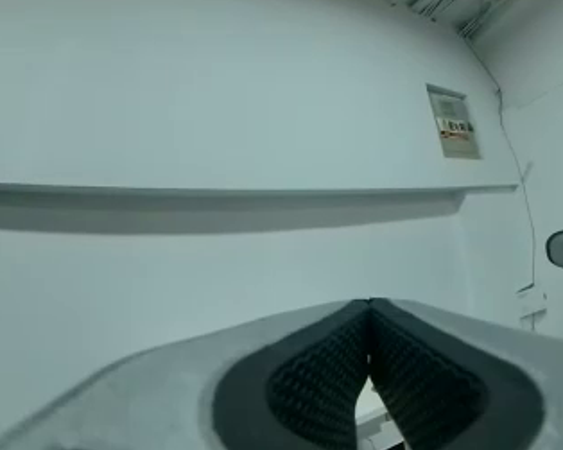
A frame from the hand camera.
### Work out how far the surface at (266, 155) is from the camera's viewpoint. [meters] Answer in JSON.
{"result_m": 1.09}

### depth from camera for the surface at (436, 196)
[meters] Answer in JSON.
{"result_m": 1.45}

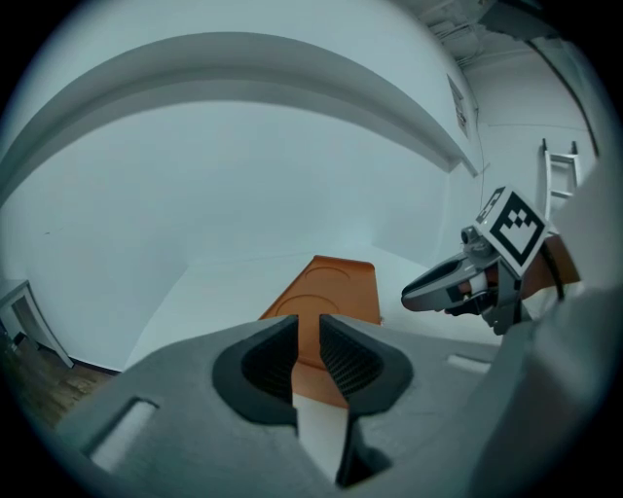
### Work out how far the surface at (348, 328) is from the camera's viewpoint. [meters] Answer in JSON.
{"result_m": 0.08}

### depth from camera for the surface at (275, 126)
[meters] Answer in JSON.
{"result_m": 0.39}

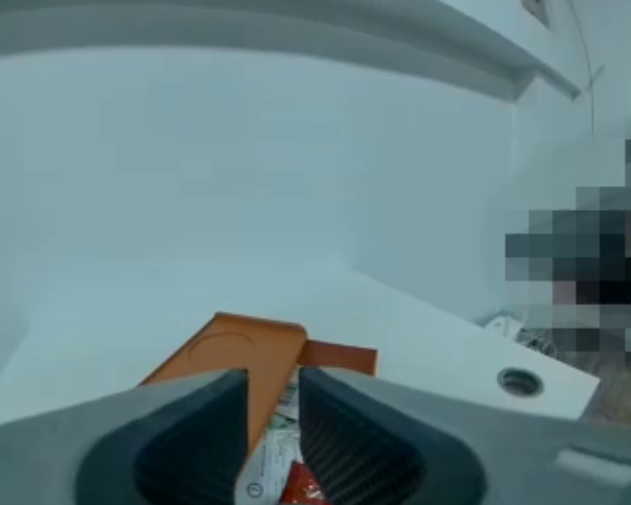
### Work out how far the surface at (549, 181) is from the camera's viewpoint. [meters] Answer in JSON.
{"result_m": 1.23}

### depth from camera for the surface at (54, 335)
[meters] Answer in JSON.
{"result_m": 0.44}

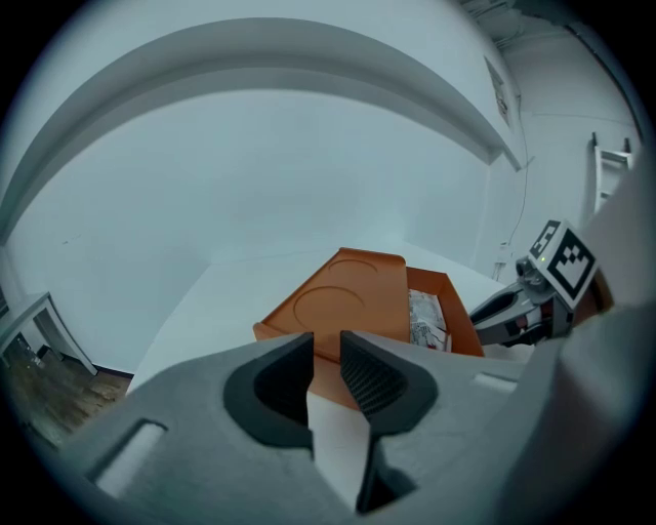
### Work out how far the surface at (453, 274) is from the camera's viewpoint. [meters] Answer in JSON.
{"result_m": 0.39}

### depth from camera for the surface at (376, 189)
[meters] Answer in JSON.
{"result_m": 0.53}

